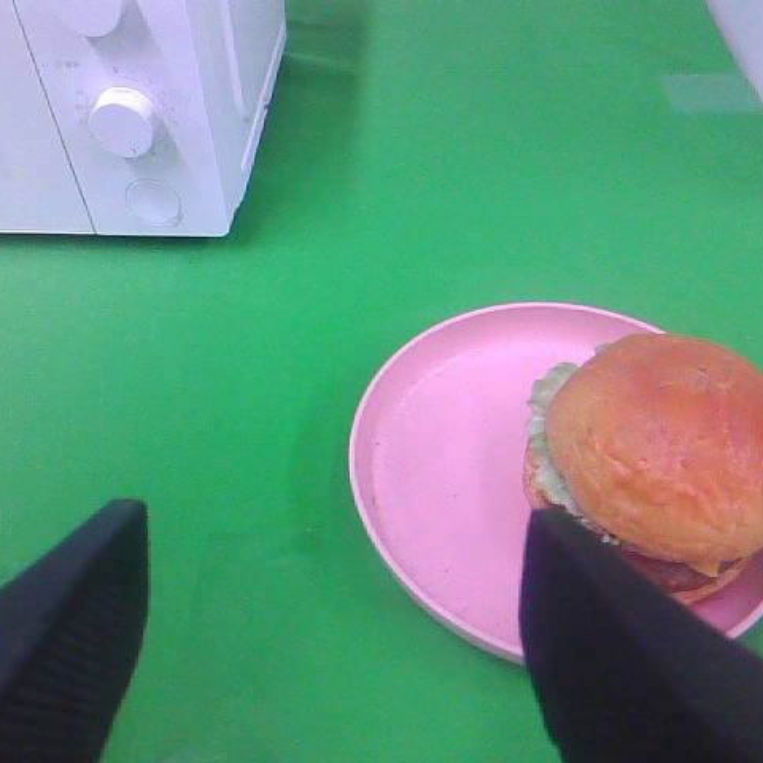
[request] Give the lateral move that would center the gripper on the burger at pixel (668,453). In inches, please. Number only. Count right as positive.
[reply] +5.0
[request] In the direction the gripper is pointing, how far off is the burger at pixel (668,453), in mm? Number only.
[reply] 168
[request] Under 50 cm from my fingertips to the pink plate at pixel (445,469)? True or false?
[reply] true
